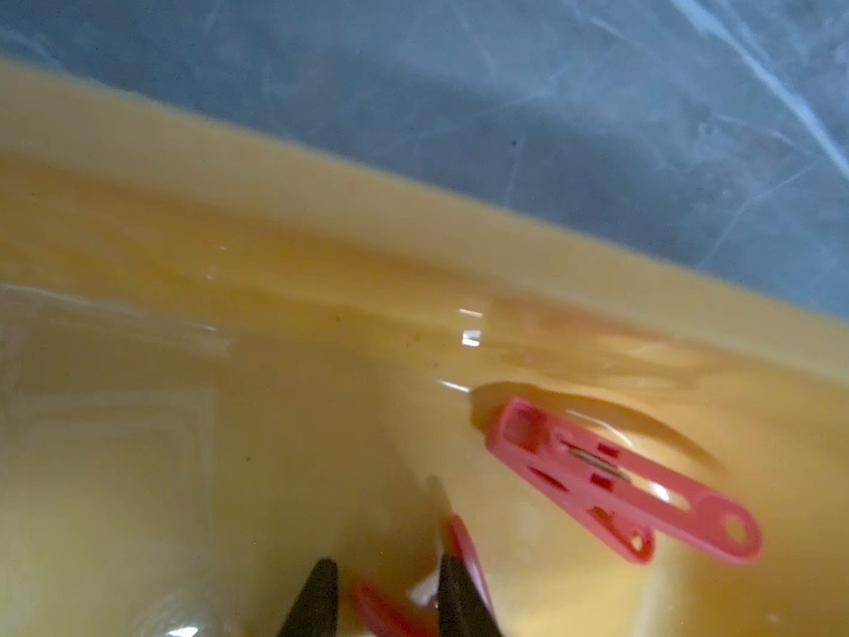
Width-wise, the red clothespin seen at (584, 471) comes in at 2 cm.
